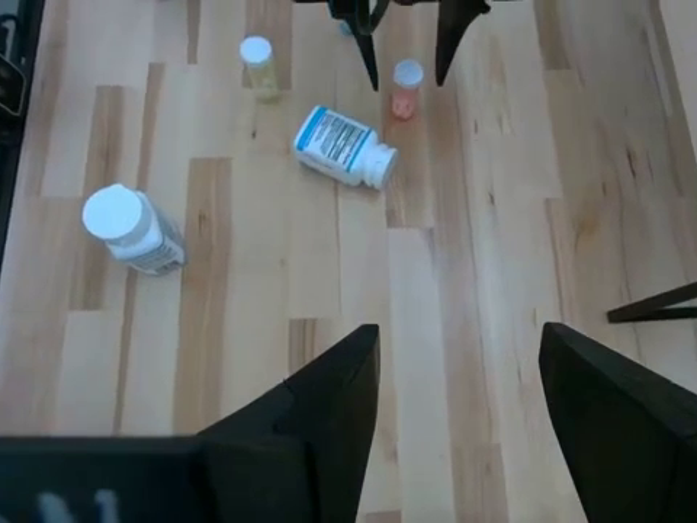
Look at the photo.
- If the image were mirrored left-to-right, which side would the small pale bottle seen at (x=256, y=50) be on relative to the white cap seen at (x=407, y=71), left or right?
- right
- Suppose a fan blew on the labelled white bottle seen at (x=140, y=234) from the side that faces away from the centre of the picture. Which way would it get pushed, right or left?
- right
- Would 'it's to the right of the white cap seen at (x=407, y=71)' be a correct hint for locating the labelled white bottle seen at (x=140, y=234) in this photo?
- no
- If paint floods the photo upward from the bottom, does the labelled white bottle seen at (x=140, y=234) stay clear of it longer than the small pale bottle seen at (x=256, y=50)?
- no
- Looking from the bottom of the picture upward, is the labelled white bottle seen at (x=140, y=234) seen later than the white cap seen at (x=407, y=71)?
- no
